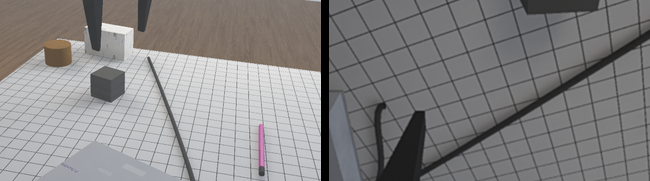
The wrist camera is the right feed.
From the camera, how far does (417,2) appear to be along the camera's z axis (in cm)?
19.3

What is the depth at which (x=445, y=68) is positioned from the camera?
0.734 ft

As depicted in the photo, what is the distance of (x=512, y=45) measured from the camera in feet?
0.714

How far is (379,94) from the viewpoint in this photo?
0.764 ft

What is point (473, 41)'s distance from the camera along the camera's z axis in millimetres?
213

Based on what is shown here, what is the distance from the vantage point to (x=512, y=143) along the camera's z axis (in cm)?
27.4
